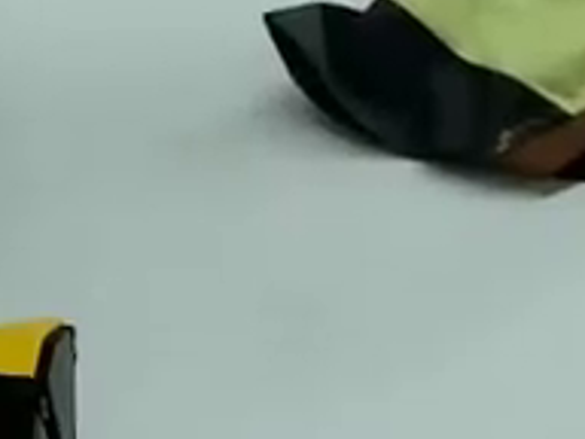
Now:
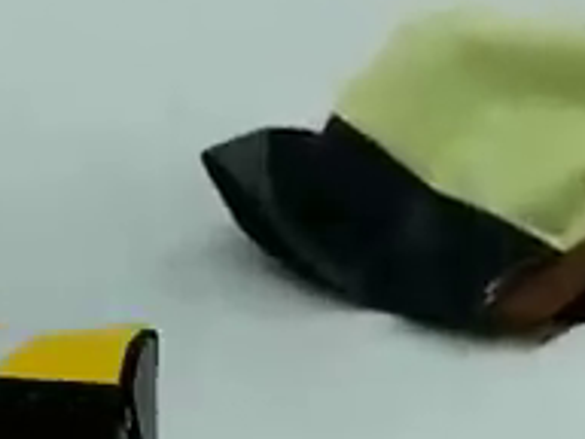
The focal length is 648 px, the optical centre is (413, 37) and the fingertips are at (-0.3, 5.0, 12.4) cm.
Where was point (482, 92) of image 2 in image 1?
out of view
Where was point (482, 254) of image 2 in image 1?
[499, 110]
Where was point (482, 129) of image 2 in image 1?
[509, 12]
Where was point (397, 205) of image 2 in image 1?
[430, 70]
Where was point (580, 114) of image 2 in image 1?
out of view
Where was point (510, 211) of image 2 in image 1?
[528, 78]
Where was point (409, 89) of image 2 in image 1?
out of view
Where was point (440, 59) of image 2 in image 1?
out of view
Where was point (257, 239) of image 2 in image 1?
[308, 91]
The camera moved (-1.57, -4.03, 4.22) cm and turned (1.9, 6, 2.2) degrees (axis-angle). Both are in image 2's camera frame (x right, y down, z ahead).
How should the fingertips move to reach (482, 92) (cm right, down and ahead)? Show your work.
Same point in image 1: out of view, so can't triangulate
Estimated depth ≈ 27.1 cm
Right of the camera = (x - centre x) × depth / focal length = (482 - 413) × 27.1 / 648 = 2.9 cm
Down from the camera = (y - centre y) × depth / focal length = (92 - 37) × 27.1 / 648 = 2.3 cm
From the fingertips = (right, down, depth) - fingertips = (2.9, 2.3, 27.1) - (-0.3, 5.0, 12.4) = (3.2, -2.7, 14.7) cm
Would the fingertips close on that exact spot? no
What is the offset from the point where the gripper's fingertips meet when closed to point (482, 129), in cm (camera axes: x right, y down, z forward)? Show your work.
Same point in image 1: (509, 12)
Lens distortion: small
Corrected for the turn = (509, 12) rotated by (-1.9, -6, -2.2) degrees = (440, 31)
Parallax in y = 31 - 129 = -98 px
Pixels from centre = 31 - 37 = -6 px
Depth = (focal length × move down - pixels from centre × move ahead) / parallax = (648 × (-4.03) - (-6) × 4.22) / (-98) = (-2611.44 - (-25.32)) / (-98) = -2586.12 / (-98) = 26.4 cm
Right of the camera = (x - centre x) × depth / focal length = (482 - 413) × 26.4 / 648 = 2.8 cm
Down from the camera = (y - centre y) × depth / focal length = (129 - 37) × 26.4 / 648 = 3.7 cm
From the fingertips = (right, down, depth) - fingertips = (2.8, 3.7, 26.4) - (-0.3, 5.0, 12.4) = (3.1, -1.3, 14.0) cm
Would the fingertips close on that exact spot? no
